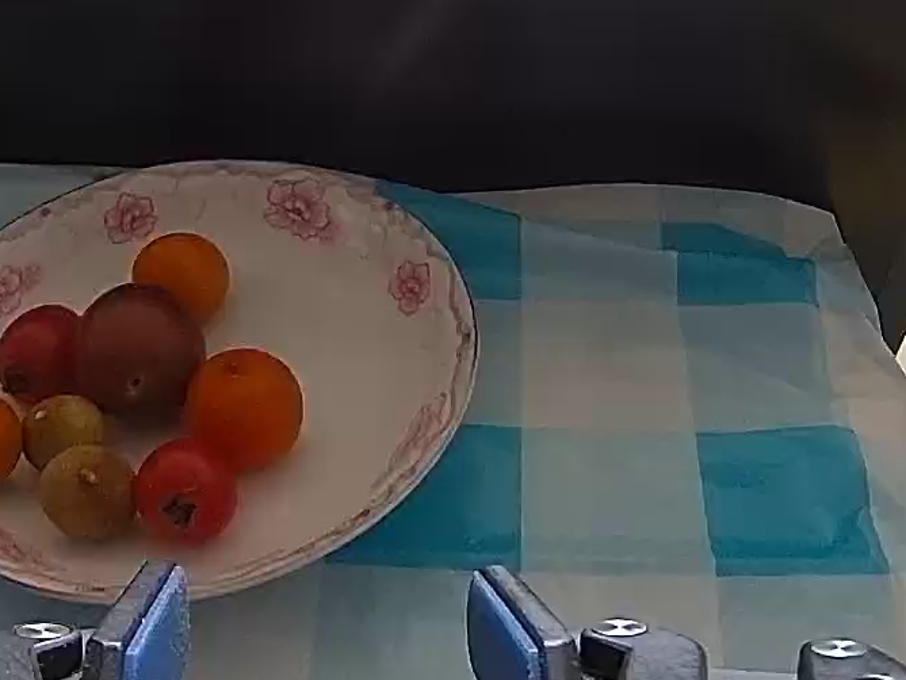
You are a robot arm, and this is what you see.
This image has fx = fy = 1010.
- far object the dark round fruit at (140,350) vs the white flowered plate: The white flowered plate
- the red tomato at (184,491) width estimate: 2.7 cm
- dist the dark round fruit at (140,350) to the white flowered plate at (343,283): 7.8 cm
